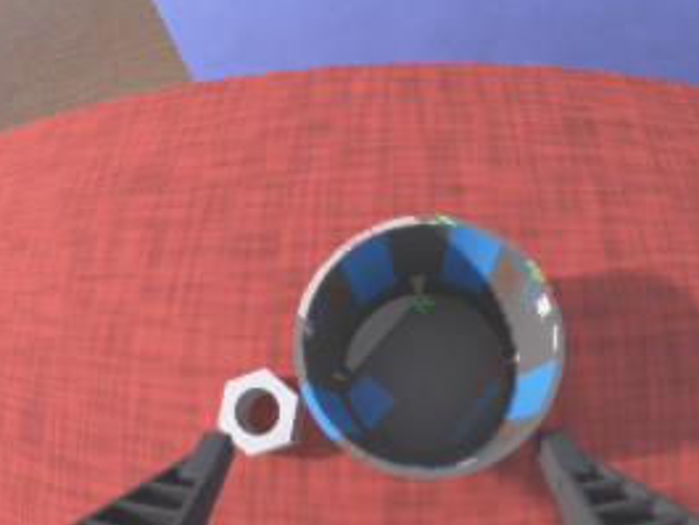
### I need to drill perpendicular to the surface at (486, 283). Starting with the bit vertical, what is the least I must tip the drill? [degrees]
85°

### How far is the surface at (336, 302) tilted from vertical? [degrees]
3°

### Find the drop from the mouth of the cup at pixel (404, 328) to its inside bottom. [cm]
4.6 cm

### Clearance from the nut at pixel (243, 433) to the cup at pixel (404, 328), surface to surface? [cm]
1.1 cm

